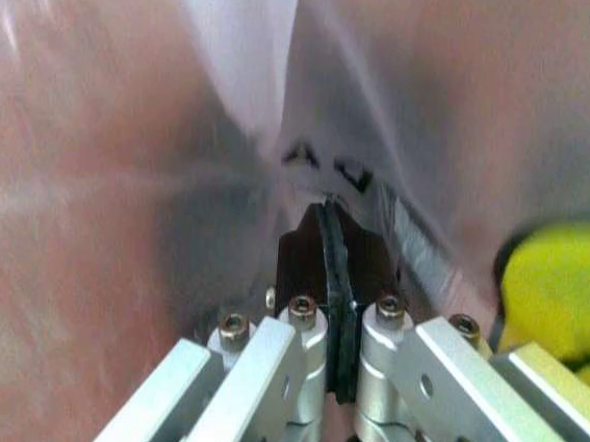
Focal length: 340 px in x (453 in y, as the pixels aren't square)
<question>Point (307, 245) nearer to the lens than point (81, 162)?</question>
<answer>Yes.</answer>
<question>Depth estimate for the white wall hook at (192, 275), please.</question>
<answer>I can't spot any white wall hook.</answer>
<question>Do you have the garbage bag in sight?</question>
<answer>Yes.</answer>
